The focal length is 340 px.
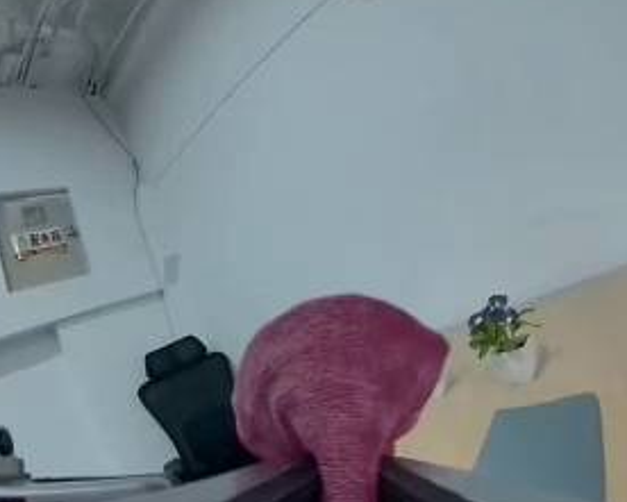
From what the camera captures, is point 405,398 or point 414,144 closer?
point 405,398

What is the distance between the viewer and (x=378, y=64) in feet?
4.03

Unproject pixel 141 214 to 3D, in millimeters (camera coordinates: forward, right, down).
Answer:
(2303, -1204, -268)

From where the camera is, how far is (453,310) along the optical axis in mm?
1174

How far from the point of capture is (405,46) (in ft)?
3.78

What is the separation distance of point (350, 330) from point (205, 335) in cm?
222.2

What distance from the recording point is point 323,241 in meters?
1.49

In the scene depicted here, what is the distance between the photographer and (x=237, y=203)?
1787 millimetres

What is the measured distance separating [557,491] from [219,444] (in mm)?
1818

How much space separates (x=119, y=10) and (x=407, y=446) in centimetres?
283.3

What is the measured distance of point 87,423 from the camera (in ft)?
5.12

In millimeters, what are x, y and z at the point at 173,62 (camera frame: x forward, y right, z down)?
(1950, -872, -1171)

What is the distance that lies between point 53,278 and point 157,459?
3.928 feet

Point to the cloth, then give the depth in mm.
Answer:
(335,469), 87 mm

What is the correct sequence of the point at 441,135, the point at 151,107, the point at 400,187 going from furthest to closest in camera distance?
1. the point at 151,107
2. the point at 400,187
3. the point at 441,135

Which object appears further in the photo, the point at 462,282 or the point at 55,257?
the point at 55,257

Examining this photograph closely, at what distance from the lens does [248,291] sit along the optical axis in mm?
1837

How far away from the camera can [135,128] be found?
7.588 ft
